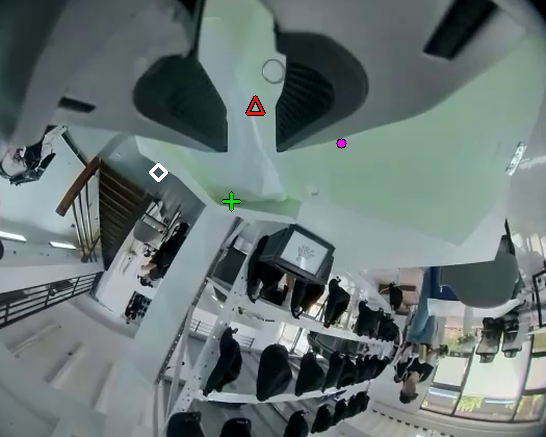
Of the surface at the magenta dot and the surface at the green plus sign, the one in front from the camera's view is the surface at the magenta dot.
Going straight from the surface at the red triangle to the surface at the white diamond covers 208.1 centimetres.
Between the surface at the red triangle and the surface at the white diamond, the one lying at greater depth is the surface at the white diamond.
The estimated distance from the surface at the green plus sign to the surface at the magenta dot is 25.5 centimetres.
